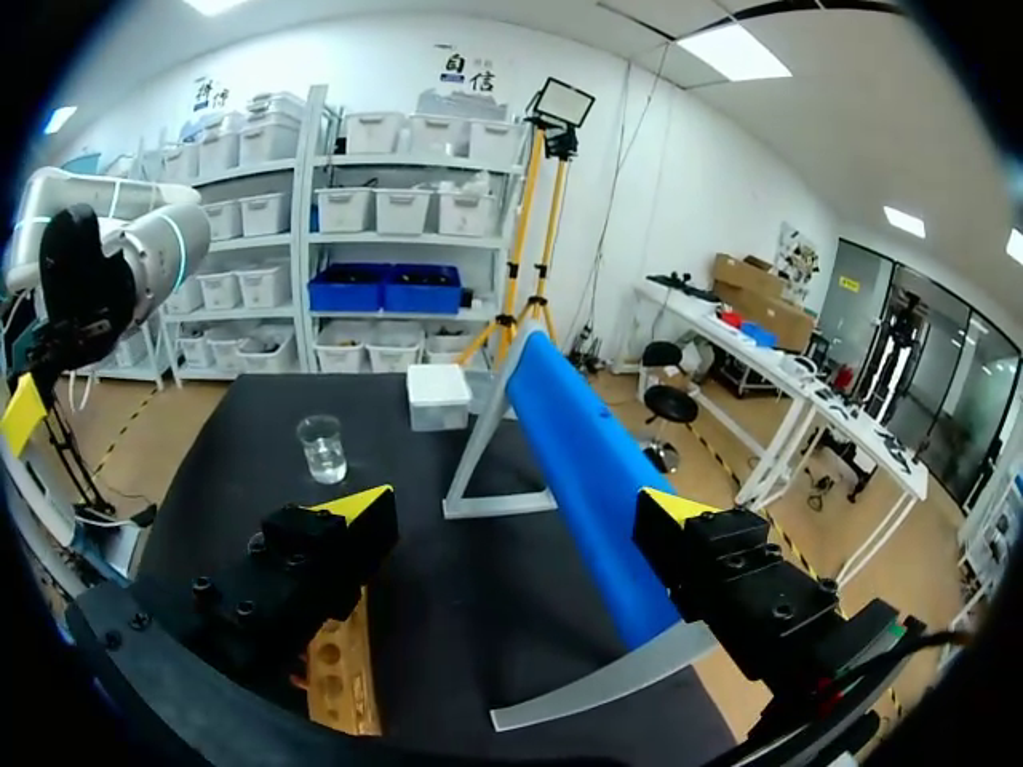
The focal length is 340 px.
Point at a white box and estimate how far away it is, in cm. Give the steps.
Location: (438, 390)
Edge pixels: (408, 397), (470, 397)
Span in the image = 470 - 408 = 62 px
Real span ≈ 10.5 cm
Depth = focal length * real span / span in the image = 340 * 10.5 / 62 = 57.6 cm
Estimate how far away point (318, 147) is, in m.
1.255
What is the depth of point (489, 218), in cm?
203.3
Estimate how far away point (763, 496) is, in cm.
133.8
